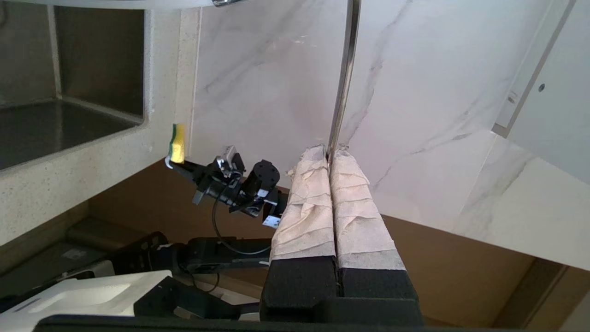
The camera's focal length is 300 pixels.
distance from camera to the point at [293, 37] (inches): 27.6
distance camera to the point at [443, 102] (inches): 27.0
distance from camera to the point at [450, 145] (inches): 28.2
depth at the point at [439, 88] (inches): 26.7
